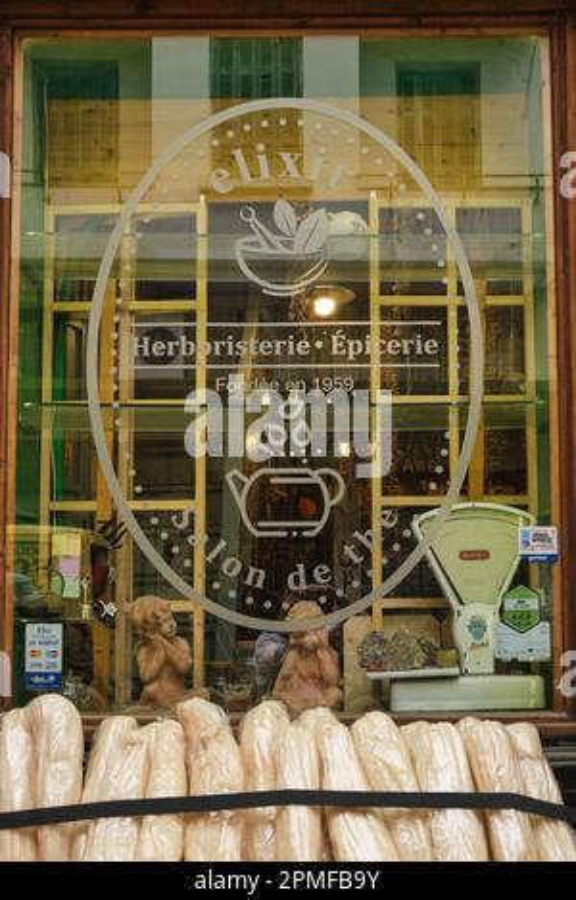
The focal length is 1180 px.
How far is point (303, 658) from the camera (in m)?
4.020
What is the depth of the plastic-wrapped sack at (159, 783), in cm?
296.7
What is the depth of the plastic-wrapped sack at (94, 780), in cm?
306.6
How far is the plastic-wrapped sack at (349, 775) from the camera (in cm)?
288.7
